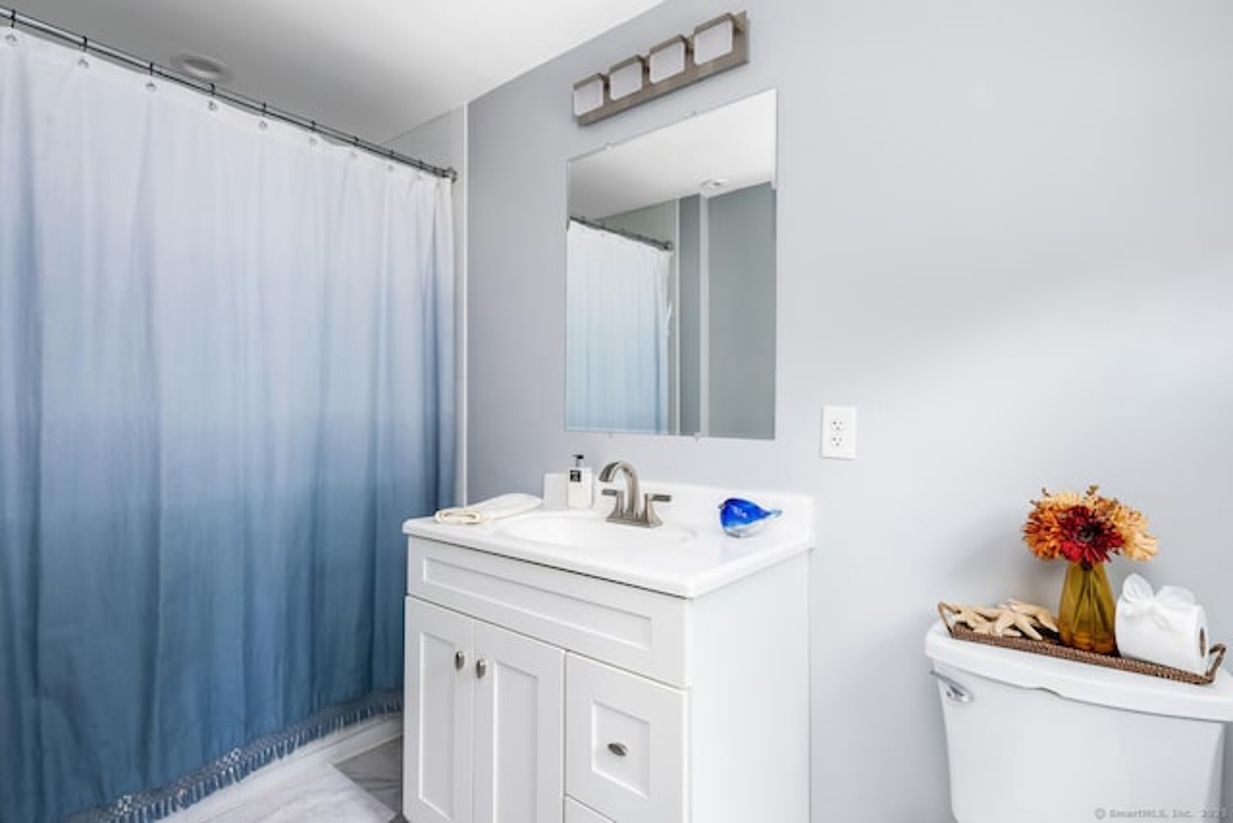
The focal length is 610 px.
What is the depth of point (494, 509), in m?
1.637
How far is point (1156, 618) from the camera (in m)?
0.916
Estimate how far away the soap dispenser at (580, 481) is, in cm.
174.7
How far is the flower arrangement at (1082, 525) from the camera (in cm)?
98.6
